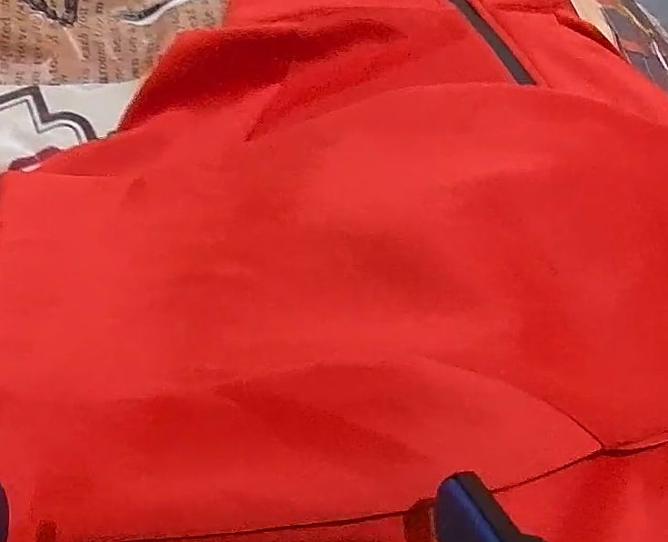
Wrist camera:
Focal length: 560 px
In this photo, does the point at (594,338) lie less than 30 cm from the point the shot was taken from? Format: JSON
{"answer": true}

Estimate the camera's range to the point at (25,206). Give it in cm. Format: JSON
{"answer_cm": 22.3}

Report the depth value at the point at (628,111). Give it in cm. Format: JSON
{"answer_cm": 21.9}

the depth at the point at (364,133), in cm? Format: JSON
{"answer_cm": 21.1}

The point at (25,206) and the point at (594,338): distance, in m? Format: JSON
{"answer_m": 0.232}

